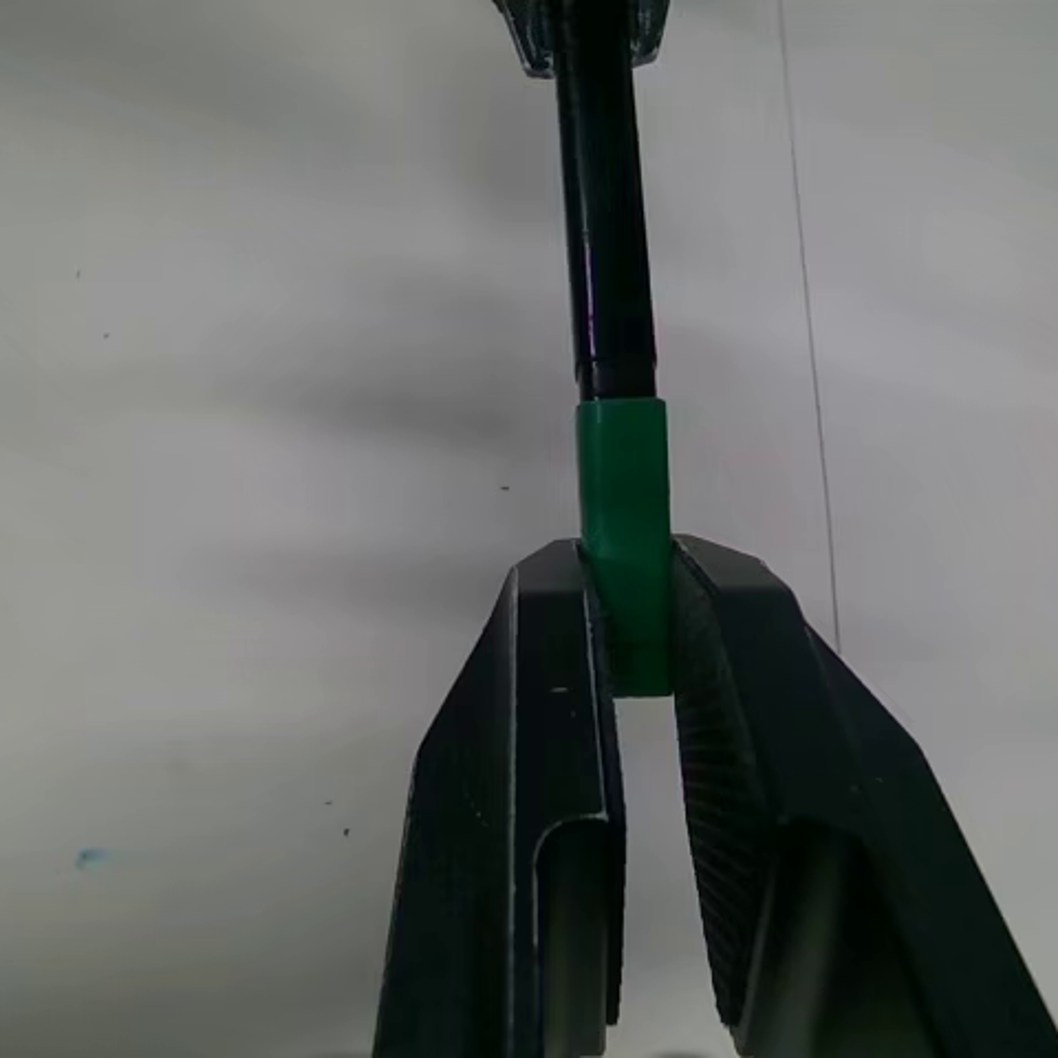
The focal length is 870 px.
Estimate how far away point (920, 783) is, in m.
0.06
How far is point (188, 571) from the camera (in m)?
0.19
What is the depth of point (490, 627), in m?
0.08
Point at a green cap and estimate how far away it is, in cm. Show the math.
Pixel: (622, 532)
Edges: (622, 400), (630, 693)
Size in the image = sqrt((630 - 622)^2 + (693 - 400)^2) = 293 px
Actual size: about 3.2 cm
Depth = focal length * actual size / size in the image = 870 * 3.2 / 293 = 9.5 cm
